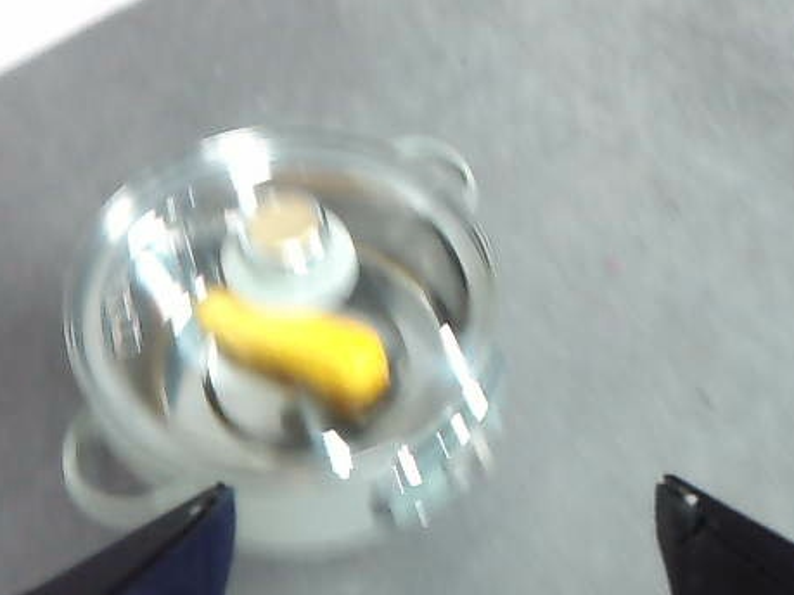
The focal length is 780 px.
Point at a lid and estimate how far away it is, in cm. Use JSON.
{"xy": [140, 275], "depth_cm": 45.7}
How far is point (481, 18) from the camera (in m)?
0.779
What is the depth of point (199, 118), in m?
0.691
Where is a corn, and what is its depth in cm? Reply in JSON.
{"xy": [303, 346], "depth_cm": 48.8}
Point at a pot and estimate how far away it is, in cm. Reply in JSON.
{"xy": [293, 519], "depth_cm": 43.6}
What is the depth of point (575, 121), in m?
0.714
